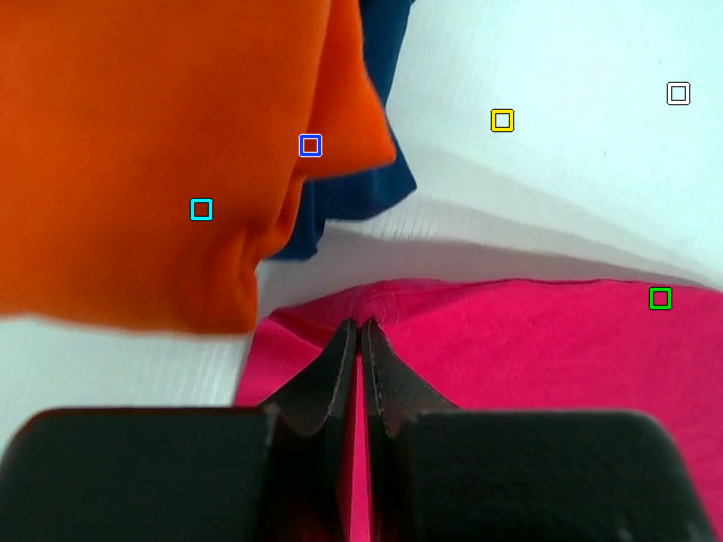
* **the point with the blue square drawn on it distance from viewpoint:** 8.8 cm.
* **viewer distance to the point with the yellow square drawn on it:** 19.9 cm.
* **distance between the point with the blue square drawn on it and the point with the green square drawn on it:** 21.9 cm.
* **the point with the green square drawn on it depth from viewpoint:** 22.7 cm.
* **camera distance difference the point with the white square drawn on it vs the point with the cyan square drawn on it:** 12.8 cm.
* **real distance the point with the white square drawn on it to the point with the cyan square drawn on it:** 23.2 cm.
